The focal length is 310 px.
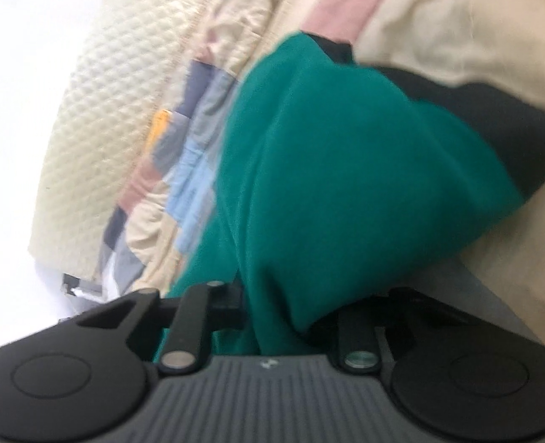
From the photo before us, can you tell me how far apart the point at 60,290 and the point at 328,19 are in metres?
1.689

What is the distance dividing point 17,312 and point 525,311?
2102mm

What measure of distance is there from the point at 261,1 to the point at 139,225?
25.99 inches

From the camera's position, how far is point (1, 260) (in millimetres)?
1196

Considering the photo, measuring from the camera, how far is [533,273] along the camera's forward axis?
0.110 meters

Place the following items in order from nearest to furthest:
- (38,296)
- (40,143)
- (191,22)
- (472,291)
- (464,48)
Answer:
(472,291), (464,48), (191,22), (40,143), (38,296)

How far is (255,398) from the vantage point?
0.051m

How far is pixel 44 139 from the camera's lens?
3.401 feet

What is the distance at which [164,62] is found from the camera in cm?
95.1

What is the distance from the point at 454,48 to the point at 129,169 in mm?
1131

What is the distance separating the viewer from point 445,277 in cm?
14.0

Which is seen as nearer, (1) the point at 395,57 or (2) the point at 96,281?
(1) the point at 395,57

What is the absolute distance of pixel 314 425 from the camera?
0.146 ft

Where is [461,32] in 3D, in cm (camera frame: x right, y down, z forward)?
(15.0, -14.4, 18.2)

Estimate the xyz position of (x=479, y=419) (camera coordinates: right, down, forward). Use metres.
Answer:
(0.036, 0.035, 0.038)

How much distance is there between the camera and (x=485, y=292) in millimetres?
131

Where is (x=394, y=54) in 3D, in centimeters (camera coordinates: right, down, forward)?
(11.3, -15.2, 24.6)

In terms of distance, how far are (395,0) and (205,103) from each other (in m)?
0.500

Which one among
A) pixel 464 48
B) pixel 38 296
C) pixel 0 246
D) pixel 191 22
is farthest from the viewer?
pixel 38 296

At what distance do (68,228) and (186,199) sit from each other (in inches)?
32.16

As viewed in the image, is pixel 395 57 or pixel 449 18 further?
pixel 395 57

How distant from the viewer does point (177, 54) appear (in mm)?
951

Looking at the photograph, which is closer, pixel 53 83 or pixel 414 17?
pixel 414 17
